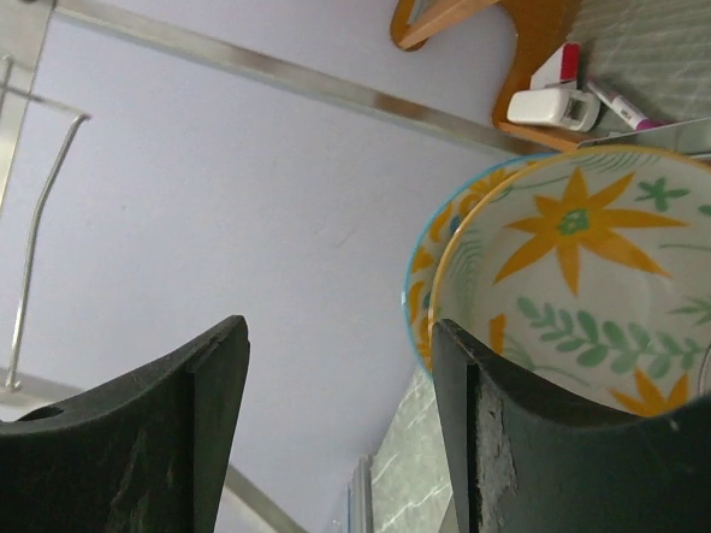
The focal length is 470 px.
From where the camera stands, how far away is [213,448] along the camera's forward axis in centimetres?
12.4

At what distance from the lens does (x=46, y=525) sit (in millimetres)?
64

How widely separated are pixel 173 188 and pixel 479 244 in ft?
1.56

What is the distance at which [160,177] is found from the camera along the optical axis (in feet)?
1.85

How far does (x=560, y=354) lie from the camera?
202 millimetres

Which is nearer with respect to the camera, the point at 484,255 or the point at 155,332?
the point at 484,255

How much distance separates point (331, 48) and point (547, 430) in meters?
0.51

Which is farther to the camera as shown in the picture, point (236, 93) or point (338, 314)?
point (338, 314)

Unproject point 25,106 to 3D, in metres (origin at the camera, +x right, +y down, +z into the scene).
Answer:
(-0.154, -0.075, 0.220)

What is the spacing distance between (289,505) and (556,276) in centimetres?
74.4

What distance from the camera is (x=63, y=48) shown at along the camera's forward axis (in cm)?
50.7

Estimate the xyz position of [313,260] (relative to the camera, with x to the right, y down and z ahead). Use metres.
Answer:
(-0.054, -0.008, 0.609)

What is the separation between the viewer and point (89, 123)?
0.54 m

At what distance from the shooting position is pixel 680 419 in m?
0.04

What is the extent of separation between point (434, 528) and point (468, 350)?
0.40 meters

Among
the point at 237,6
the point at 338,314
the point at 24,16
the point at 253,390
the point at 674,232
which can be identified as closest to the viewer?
the point at 674,232

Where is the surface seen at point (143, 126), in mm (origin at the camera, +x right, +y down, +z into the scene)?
(-243, -160, 541)

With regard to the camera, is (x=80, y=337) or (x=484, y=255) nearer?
(x=484, y=255)

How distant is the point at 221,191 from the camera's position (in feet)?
1.88

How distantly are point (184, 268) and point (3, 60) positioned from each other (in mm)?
420

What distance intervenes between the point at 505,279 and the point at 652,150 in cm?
7.0

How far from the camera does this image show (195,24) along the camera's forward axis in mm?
500

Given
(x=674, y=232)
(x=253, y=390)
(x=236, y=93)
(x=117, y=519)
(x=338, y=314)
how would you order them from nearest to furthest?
(x=117, y=519) < (x=674, y=232) < (x=236, y=93) < (x=338, y=314) < (x=253, y=390)
